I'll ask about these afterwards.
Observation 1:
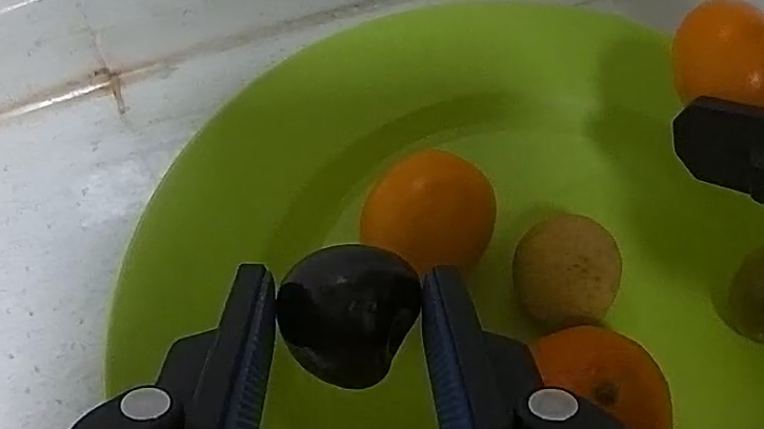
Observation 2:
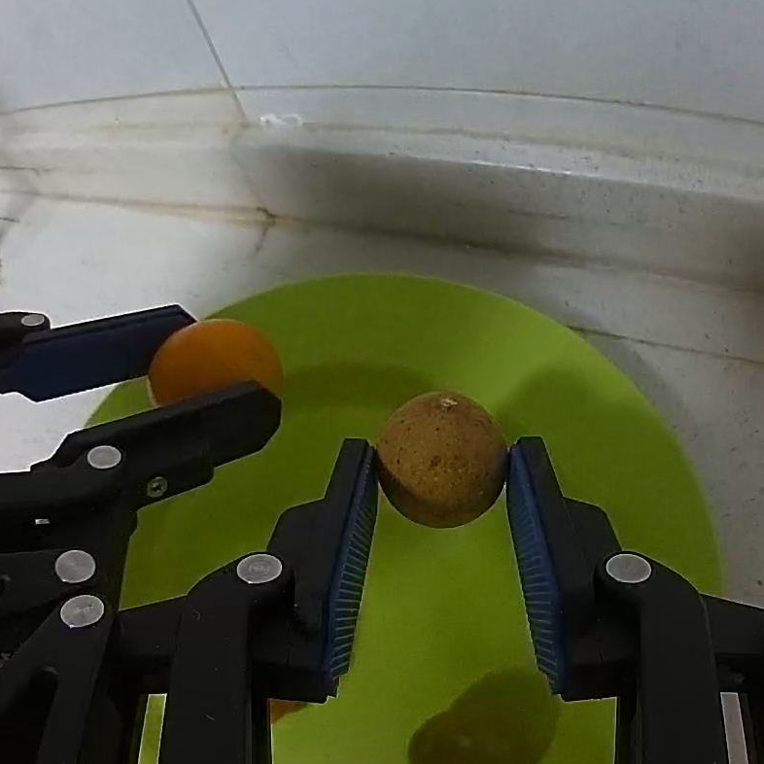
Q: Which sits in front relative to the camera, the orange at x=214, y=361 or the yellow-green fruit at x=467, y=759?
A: yellow-green fruit
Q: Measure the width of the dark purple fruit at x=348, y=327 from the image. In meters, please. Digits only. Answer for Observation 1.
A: 0.026
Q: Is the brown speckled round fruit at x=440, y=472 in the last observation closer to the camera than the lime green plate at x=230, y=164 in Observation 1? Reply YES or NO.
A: YES
